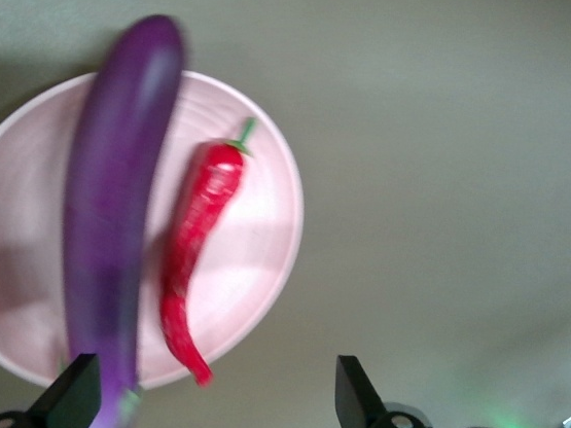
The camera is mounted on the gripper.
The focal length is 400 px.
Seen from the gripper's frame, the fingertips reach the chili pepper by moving 0.7 cm to the left, 8.0 cm up and 7.1 cm forward.
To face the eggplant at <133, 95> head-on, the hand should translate 3.9 cm to the left and 11.3 cm up.
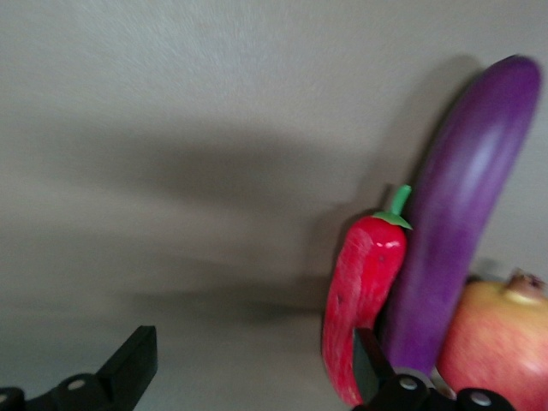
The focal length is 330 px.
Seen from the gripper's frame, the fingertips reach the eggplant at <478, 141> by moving 10.6 cm to the right, 9.5 cm up and 0.1 cm forward.
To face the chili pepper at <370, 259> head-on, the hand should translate 5.9 cm to the right and 3.5 cm up.
